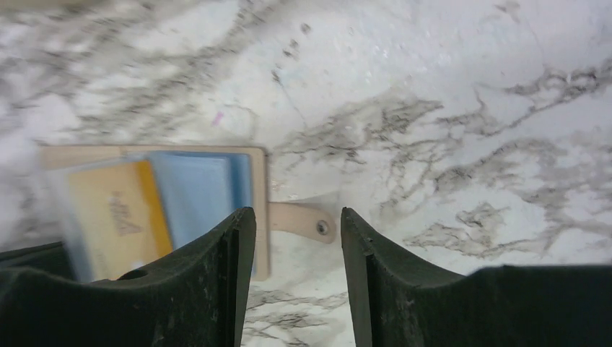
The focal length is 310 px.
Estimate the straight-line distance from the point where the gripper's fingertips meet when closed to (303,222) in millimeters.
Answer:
84

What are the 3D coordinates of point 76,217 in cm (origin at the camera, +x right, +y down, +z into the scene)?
(-17.7, 3.2, 23.6)

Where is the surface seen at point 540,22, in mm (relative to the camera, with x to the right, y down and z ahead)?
(143, -94, 190)

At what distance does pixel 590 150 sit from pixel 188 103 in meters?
0.27

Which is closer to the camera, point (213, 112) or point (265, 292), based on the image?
point (213, 112)

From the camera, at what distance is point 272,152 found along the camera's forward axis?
0.721 ft

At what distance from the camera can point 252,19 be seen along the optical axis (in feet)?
0.65

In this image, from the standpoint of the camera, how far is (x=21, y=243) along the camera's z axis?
0.25 meters

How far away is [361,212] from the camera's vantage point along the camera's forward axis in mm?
227

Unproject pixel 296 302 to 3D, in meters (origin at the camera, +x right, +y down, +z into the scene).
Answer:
(-0.009, 0.101, 0.249)

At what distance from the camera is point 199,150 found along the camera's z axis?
0.729 ft

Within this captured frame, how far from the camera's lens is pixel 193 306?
0.07 metres

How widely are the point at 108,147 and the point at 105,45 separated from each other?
0.07m

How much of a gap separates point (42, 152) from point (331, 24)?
0.748ft

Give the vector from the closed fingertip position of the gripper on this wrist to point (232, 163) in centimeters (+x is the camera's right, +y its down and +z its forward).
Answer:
(-4.9, -2.8, 7.4)

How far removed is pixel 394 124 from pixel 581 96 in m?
0.12

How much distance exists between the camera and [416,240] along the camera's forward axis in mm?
230

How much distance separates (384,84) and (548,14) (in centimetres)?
10.6

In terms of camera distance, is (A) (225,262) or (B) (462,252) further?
(B) (462,252)

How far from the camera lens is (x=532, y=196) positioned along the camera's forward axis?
217mm

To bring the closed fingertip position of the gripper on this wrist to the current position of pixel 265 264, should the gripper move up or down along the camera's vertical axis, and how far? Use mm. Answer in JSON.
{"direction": "down", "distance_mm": 50}

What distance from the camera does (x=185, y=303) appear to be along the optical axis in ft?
0.22

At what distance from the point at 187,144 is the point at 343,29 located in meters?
0.13

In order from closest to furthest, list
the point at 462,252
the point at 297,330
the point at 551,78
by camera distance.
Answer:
1. the point at 551,78
2. the point at 462,252
3. the point at 297,330

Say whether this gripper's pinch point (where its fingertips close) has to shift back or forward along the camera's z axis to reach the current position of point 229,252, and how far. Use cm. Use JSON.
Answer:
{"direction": "back", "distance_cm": 4.9}

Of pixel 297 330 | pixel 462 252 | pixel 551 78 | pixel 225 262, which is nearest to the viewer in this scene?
pixel 225 262

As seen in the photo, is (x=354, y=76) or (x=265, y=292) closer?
(x=354, y=76)
